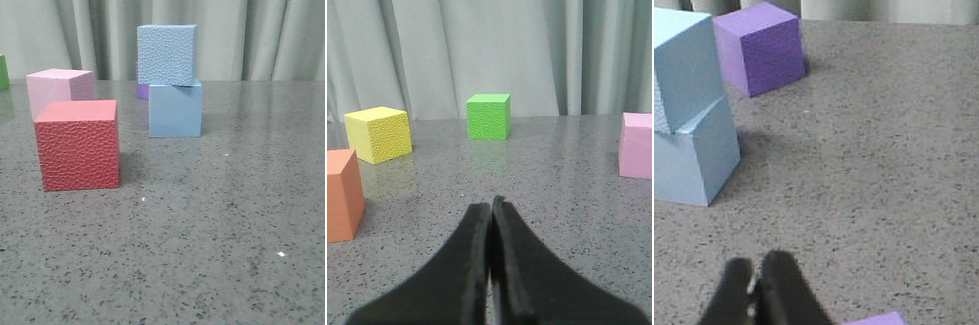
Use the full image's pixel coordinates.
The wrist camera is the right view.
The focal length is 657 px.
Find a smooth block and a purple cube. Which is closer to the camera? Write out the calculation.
Smooth block: at (680, 158), depth: about 43.9 cm
Purple cube: at (760, 47), depth: about 57.1 cm
Comparison: 43.9 < 57.1
Closer to the camera: smooth block
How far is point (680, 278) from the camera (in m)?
0.40
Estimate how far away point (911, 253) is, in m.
0.39
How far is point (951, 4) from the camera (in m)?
0.66
